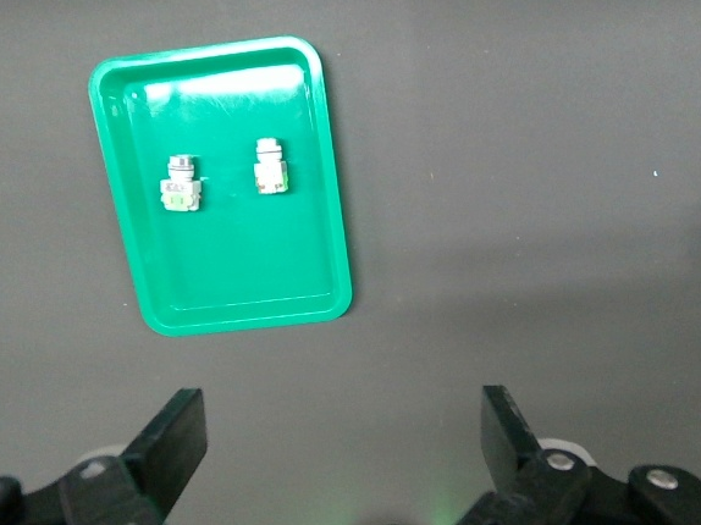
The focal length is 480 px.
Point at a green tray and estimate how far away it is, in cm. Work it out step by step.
Location: (255, 259)
Edge pixels: (201, 47), (238, 328)
Size in pixels = sqrt((238 - 201)^2 + (328 - 47)^2) = 283 px
Real size: about 33.0 cm
Distance = focal length * real size / size in pixels = 480 * 33.0 / 283 = 56.0 cm
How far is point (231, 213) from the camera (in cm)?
58.1
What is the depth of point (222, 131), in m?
0.56
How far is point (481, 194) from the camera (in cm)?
57.3
